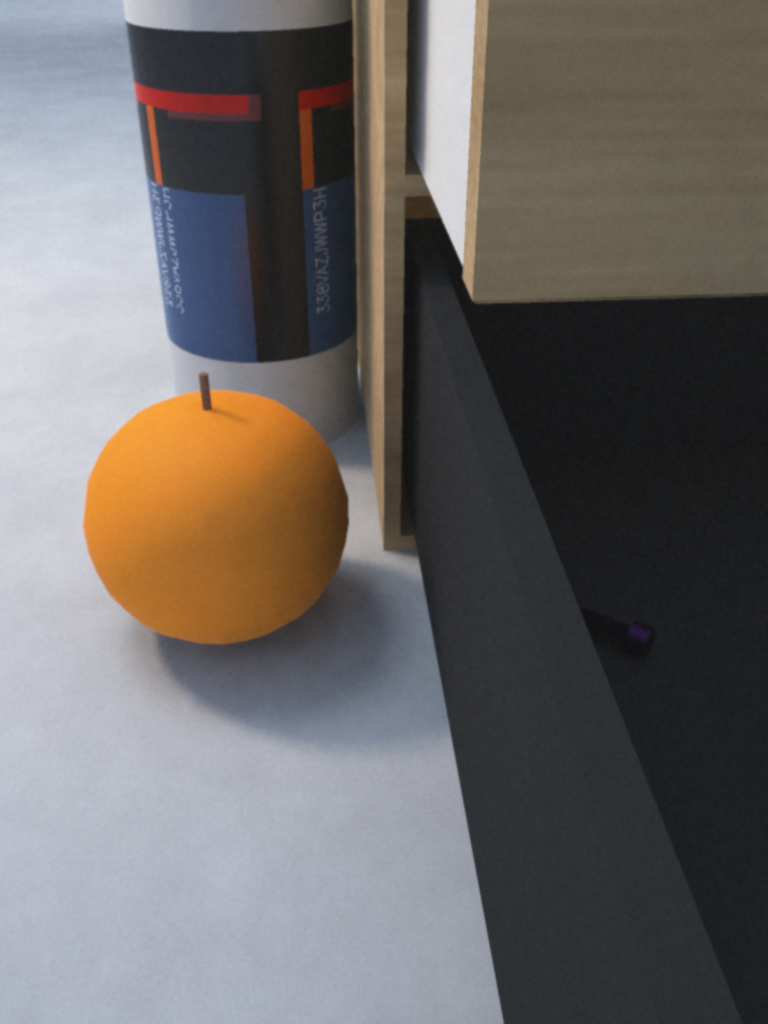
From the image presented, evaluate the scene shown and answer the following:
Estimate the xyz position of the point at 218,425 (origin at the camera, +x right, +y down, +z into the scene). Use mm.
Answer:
(-44, -23, 251)

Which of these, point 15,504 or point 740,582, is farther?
point 15,504

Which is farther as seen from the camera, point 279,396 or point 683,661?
point 279,396

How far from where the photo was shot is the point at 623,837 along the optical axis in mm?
111

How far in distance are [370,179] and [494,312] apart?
0.061 metres

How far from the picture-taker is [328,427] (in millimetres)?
379

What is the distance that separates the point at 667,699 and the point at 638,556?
2.53 inches

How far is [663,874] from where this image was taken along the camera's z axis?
0.349 feet

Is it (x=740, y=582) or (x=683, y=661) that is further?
(x=740, y=582)

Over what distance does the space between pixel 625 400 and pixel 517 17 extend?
21.9 centimetres

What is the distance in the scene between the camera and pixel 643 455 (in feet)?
1.174

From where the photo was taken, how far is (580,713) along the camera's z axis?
12.7cm

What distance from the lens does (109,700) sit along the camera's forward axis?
262mm

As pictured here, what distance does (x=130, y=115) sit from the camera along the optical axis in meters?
0.930

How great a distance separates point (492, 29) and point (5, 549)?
0.242m

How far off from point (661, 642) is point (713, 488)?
0.299 feet

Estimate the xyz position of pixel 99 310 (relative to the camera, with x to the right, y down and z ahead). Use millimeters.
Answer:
(-150, -106, 502)

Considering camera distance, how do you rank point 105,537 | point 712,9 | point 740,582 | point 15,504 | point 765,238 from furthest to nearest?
point 15,504
point 740,582
point 105,537
point 765,238
point 712,9

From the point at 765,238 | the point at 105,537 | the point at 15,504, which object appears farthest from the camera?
the point at 15,504

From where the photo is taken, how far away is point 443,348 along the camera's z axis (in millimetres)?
228

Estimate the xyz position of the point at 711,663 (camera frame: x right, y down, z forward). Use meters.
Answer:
(0.090, 0.042, 0.262)

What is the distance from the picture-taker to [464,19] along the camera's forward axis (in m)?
0.179

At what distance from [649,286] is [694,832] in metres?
0.123
